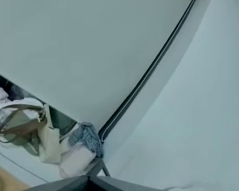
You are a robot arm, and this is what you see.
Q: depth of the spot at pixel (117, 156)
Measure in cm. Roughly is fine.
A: 63
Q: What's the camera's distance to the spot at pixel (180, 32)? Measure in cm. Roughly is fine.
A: 92
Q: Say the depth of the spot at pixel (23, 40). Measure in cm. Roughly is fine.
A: 62
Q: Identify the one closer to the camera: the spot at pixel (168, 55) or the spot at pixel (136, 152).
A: spot at pixel (136, 152)
